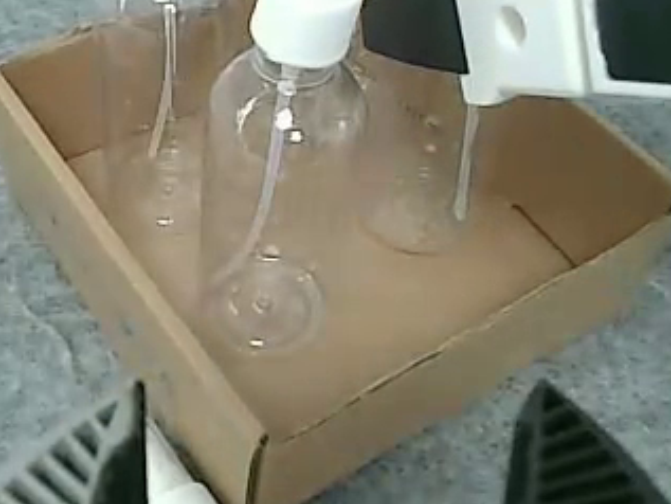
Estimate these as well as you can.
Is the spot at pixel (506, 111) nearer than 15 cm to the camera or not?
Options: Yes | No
No
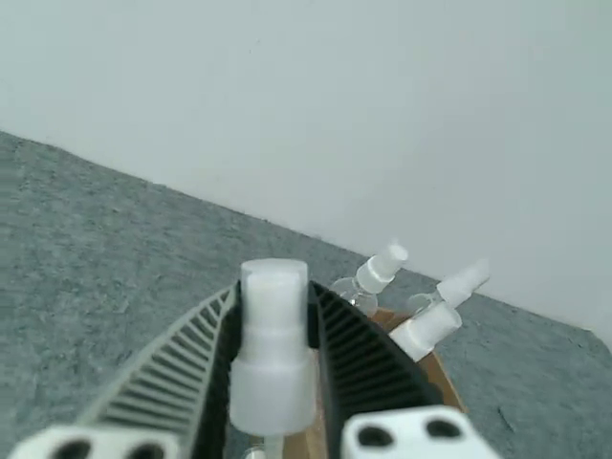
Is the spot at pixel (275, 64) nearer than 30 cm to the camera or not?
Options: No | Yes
No
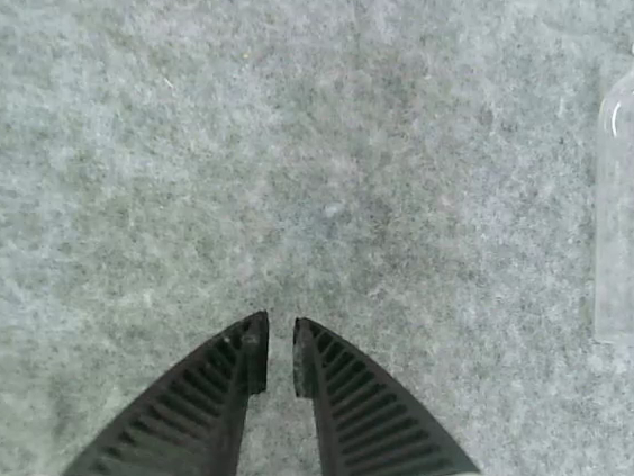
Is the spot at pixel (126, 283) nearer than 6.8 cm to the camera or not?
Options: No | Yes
No
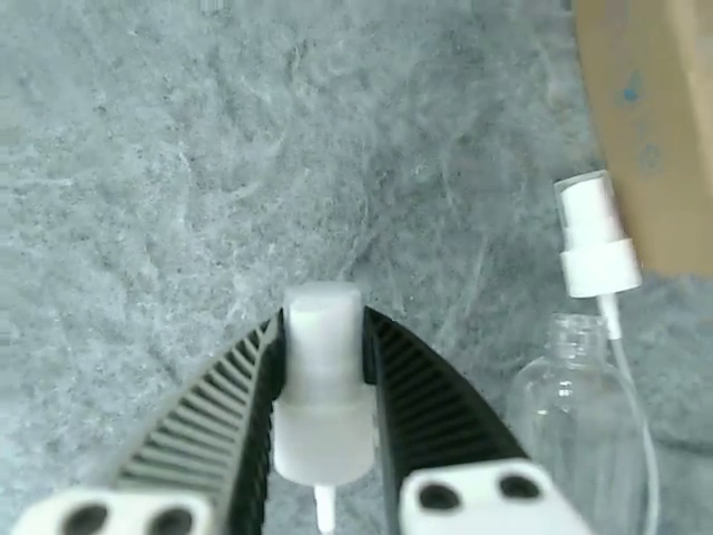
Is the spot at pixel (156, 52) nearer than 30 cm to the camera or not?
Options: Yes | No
Yes
